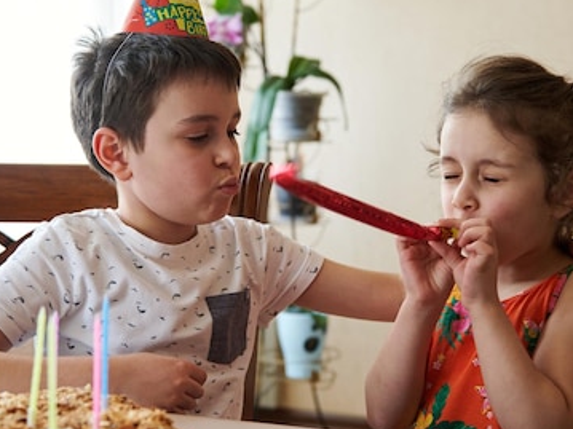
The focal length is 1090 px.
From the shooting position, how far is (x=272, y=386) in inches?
137

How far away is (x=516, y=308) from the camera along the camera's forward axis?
1251 millimetres

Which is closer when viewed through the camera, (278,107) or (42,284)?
(42,284)

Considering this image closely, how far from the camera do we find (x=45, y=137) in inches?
101

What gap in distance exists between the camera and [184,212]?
4.34ft

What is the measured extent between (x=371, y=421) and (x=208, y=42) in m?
0.52

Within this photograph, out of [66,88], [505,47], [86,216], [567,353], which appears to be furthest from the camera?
[505,47]

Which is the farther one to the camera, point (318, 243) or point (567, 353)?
point (318, 243)

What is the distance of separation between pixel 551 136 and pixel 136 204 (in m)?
0.52

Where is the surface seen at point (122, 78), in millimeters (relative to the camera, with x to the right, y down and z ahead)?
(-206, -170, 1359)

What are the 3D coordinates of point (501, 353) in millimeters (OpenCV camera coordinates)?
(223, 144, 1127)

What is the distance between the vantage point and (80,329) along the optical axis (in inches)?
52.1

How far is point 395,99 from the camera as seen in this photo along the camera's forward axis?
328cm

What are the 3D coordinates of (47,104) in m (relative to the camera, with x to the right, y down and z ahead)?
(-0.57, -0.26, 2.57)

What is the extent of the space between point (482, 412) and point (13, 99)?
1.60 m

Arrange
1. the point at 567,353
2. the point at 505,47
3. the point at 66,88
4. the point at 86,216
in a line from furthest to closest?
the point at 505,47
the point at 66,88
the point at 86,216
the point at 567,353

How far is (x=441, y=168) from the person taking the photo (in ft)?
4.24

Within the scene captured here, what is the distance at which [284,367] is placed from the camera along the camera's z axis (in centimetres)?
325

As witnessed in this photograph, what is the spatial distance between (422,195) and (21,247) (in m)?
2.08

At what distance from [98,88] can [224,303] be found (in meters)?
0.32

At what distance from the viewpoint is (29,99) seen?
252 centimetres

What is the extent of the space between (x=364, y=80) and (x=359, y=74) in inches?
1.0

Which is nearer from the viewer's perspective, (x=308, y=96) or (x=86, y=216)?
(x=86, y=216)
